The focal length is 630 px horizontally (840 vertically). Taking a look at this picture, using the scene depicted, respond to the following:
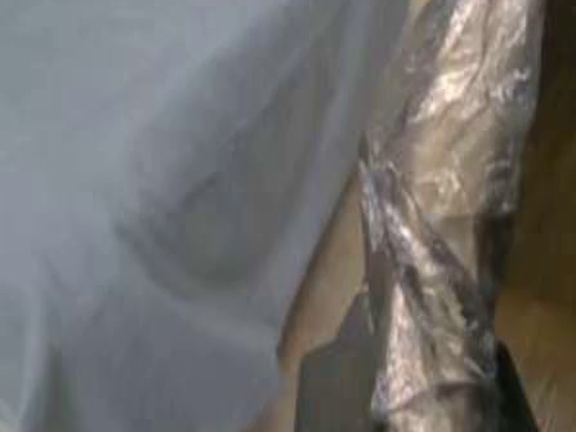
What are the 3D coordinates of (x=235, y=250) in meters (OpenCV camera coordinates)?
(-0.045, 0.024, 0.547)

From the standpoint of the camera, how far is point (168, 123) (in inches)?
20.11

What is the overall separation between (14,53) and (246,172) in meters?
0.253

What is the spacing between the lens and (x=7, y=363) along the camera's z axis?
0.443 meters

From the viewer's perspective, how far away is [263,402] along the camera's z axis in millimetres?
529

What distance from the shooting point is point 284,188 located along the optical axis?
61.9cm

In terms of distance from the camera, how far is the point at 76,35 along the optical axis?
0.637 meters

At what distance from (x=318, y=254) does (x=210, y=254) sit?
1.161ft

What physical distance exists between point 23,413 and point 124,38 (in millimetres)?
291

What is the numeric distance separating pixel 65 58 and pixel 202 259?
0.214 metres

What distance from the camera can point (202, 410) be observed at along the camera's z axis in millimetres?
496

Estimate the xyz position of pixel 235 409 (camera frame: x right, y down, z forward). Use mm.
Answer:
(-44, 120, 515)

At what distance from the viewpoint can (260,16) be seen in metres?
0.604

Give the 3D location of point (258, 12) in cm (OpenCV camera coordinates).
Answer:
(-2.7, -14.0, 60.7)

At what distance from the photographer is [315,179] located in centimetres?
67.5

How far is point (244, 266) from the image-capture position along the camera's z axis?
0.558m
